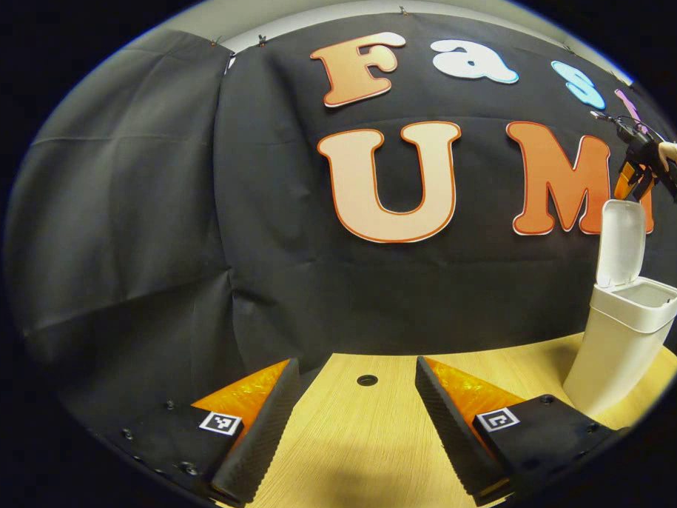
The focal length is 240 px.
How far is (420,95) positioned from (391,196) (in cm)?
30.4

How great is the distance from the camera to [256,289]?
0.548 m

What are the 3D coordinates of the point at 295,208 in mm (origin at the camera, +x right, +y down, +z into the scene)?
(-109, -129, 578)

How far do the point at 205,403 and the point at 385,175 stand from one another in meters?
0.543

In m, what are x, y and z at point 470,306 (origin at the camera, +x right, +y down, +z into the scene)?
(0.332, 0.152, 0.520)

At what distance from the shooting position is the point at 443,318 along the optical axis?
555 millimetres

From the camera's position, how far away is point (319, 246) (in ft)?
2.018

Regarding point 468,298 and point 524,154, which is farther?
point 468,298

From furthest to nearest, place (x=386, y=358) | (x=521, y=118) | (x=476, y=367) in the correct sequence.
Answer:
(x=386, y=358) > (x=476, y=367) > (x=521, y=118)

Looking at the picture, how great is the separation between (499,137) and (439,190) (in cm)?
21.7

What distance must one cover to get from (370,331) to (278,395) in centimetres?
58.3

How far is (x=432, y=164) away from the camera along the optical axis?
0.458 m

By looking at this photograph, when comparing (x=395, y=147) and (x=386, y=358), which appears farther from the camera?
(x=386, y=358)

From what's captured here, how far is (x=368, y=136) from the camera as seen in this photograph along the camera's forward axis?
494 millimetres

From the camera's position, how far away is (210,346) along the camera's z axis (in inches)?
17.21

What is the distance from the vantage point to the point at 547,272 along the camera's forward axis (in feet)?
1.364

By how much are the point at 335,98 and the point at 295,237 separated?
0.431 m

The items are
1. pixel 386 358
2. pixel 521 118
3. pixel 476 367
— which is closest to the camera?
pixel 521 118

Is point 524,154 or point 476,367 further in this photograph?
point 476,367

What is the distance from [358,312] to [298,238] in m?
0.280

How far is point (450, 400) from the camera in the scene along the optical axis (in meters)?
0.078

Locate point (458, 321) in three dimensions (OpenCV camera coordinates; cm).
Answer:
(31.3, 20.0, 54.2)

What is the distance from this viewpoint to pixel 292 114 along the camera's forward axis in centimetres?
55.1
